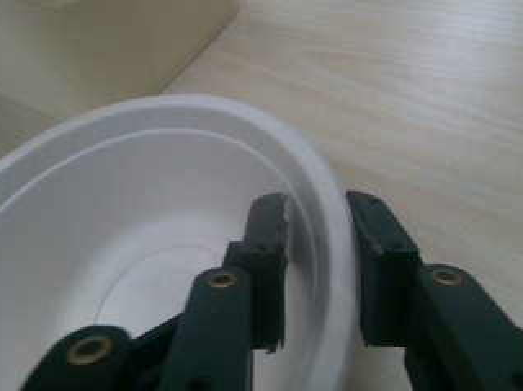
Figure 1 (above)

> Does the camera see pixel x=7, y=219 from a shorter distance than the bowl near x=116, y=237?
Yes
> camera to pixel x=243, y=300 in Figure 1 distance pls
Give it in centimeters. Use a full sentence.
Pixel x=243, y=300 in Figure 1 has a depth from the camera of 6.1cm.
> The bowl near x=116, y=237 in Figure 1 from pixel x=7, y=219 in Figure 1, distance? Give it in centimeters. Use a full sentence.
A string stretched from the bowl near x=116, y=237 in Figure 1 to pixel x=7, y=219 in Figure 1 would measure 3.6cm.
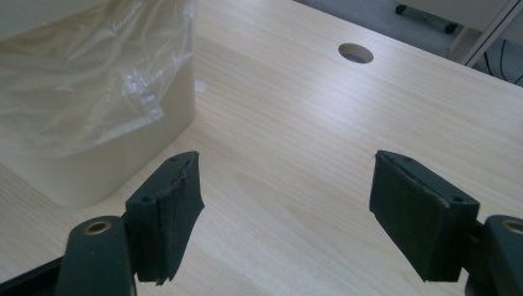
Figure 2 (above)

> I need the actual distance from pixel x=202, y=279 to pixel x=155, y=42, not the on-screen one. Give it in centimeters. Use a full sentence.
The vector from pixel x=202, y=279 to pixel x=155, y=42 has a length of 15.4cm.
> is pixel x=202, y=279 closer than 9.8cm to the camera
No
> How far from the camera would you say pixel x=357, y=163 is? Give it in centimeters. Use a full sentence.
Seen from the camera, pixel x=357, y=163 lies at a depth of 25.1cm.
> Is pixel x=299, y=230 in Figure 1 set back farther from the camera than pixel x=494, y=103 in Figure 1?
No
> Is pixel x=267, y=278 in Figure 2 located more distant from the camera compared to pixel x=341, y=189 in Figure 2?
No
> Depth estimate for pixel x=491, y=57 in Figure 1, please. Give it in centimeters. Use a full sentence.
The distance between the lens and pixel x=491, y=57 in Figure 1 is 17.1cm.
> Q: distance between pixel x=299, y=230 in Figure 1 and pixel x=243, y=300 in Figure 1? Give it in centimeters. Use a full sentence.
From pixel x=299, y=230 in Figure 1 to pixel x=243, y=300 in Figure 1 it is 3.5cm.
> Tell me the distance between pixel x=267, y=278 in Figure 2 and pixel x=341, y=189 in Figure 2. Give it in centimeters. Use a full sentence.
Pixel x=267, y=278 in Figure 2 and pixel x=341, y=189 in Figure 2 are 9.8cm apart.
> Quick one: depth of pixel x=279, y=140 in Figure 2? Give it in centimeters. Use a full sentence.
The z-distance from the camera to pixel x=279, y=140 in Figure 2 is 25.6cm.
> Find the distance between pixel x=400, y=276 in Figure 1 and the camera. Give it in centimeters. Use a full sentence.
Pixel x=400, y=276 in Figure 1 sits 6.9cm from the camera.
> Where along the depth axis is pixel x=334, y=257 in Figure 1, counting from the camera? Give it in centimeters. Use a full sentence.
Seen from the camera, pixel x=334, y=257 in Figure 1 lies at a depth of 7.8cm.
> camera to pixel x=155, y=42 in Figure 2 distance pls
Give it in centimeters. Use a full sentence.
The camera is separated from pixel x=155, y=42 in Figure 2 by 16.2cm.
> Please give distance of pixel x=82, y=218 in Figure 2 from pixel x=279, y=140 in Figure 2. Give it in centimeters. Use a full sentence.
The 3D distance between pixel x=82, y=218 in Figure 2 and pixel x=279, y=140 in Figure 2 comes to 16.9cm.
